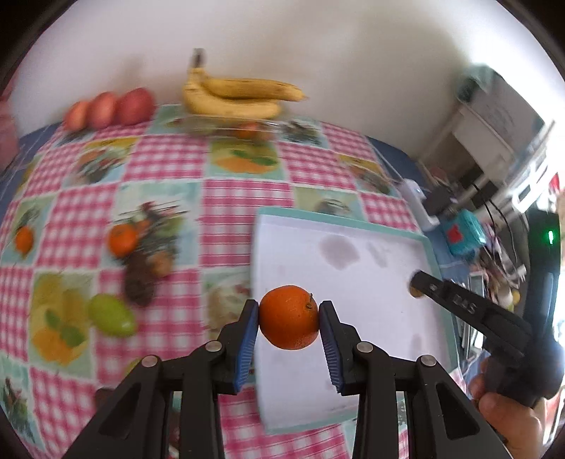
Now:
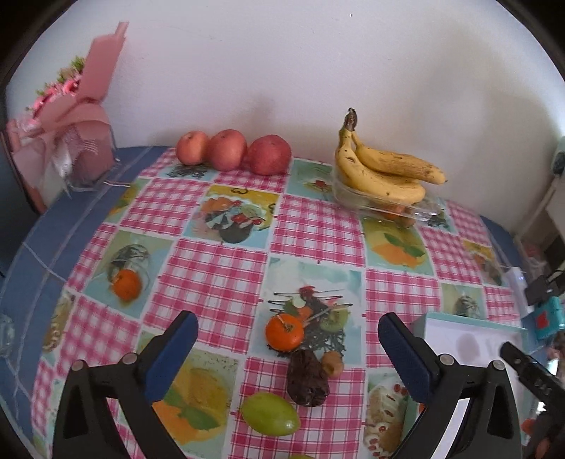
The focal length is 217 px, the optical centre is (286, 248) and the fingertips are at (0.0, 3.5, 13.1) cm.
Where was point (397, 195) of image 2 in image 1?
[242, 112]
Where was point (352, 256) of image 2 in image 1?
[191, 171]
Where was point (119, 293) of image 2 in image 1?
[19, 247]
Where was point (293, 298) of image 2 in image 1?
[135, 214]
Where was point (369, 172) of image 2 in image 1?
[214, 98]
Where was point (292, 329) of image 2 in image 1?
[121, 234]
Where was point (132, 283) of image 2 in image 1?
[28, 239]
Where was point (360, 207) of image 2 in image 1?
[205, 130]
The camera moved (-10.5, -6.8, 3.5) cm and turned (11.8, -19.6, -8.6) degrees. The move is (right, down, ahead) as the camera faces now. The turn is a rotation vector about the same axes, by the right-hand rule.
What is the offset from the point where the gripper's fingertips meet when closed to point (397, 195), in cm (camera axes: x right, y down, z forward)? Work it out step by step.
Match in image 1: (242, 112)
Lens distortion: too large to triangulate
Estimated depth ≈ 28.6 cm
Right of the camera ≈ 16.6 cm
Down from the camera ≈ -7.9 cm
From the fingertips = (right, down, depth) - fingertips = (16.6, -7.9, 28.6) - (0.0, 3.5, 13.1) = (16.6, -11.4, 15.5) cm
Is that point where the fingertips would close? no
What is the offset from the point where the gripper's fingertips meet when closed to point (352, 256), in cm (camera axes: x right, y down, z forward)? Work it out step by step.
Match in image 1: (191, 171)
Lens distortion: too large to triangulate
Estimated depth ≈ 27.6 cm
Right of the camera ≈ 8.7 cm
Down from the camera ≈ 1.1 cm
From the fingertips = (right, down, depth) - fingertips = (8.7, 1.1, 27.6) - (0.0, 3.5, 13.1) = (8.7, -2.4, 14.5) cm
Is that point where the fingertips would close? no
